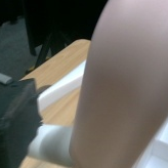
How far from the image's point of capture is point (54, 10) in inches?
56.47

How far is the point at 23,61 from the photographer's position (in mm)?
1888

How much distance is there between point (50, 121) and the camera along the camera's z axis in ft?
1.346

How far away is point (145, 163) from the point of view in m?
0.202

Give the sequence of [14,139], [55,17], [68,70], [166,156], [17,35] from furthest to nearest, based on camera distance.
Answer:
1. [17,35]
2. [55,17]
3. [68,70]
4. [166,156]
5. [14,139]

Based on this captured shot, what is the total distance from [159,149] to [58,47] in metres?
1.465

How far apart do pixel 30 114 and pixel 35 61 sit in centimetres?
182.9

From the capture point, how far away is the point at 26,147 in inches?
3.55

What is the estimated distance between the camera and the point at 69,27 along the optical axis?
4.941 feet

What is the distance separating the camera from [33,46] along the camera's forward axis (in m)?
1.551

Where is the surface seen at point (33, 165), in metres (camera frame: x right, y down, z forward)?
(-0.077, 0.125, 0.338)

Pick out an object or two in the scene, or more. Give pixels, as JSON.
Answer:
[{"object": "lid", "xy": [149, 61]}]

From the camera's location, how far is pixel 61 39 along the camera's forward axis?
157.8cm

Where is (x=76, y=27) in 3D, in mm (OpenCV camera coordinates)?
(-46, -361, 1455)

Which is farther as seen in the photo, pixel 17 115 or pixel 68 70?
pixel 68 70

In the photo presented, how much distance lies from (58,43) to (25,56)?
1.550ft

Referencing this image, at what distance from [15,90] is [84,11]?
1310 mm

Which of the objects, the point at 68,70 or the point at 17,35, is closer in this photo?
the point at 68,70
